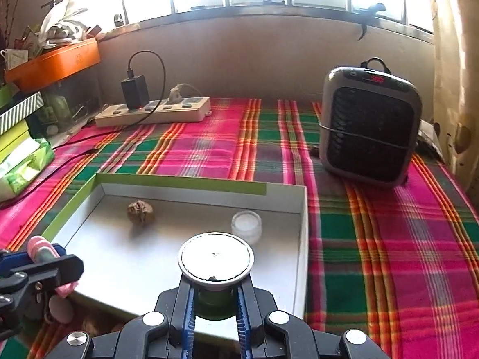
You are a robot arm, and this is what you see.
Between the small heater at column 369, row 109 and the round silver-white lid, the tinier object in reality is the round silver-white lid.
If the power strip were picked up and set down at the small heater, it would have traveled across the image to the right.
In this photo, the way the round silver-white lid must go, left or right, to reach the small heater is right.
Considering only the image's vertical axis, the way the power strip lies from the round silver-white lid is up.
